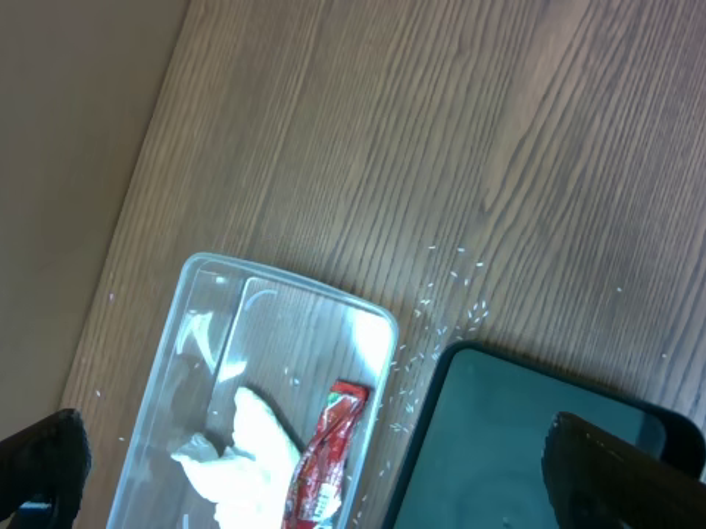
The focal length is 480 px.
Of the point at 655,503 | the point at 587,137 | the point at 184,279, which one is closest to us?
the point at 655,503

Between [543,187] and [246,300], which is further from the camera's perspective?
[246,300]

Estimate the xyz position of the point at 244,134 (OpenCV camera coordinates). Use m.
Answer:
(-0.114, -0.137, 0.493)

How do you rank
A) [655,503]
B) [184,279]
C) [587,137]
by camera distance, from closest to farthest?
[655,503] < [184,279] < [587,137]

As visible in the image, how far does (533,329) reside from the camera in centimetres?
41.1

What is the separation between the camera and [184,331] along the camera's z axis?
0.398 meters

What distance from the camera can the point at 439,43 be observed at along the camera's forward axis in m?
0.452

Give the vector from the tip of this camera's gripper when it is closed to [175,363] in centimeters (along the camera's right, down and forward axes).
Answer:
(-14.3, 5.0, 30.1)

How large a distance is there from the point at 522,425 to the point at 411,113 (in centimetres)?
29.1

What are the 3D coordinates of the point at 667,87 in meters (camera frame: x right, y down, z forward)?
(0.253, -0.143, 0.404)

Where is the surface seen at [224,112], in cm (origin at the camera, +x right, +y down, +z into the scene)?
(-13.9, -16.4, 50.1)

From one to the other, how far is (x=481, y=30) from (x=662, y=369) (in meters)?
0.325

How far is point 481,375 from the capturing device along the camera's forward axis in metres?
0.414

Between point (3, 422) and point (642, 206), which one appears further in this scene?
point (3, 422)

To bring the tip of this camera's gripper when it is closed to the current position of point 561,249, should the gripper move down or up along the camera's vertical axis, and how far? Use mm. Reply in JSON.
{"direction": "up", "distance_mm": 47}

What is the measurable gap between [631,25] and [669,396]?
30.2 cm

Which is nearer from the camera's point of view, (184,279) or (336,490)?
(184,279)

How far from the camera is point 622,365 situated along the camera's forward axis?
39.3 cm

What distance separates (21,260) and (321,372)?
0.988 feet

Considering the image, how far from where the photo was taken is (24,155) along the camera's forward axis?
393 mm

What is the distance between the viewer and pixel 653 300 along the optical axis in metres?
0.392

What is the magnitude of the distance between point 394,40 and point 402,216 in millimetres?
173

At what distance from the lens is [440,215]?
43.7 cm

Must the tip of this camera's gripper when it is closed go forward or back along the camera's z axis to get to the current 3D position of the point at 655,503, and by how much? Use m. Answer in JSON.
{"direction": "back", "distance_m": 0.026}

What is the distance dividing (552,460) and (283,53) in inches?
19.08

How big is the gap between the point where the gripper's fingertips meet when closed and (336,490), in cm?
37.4

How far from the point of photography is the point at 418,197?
1.456 feet
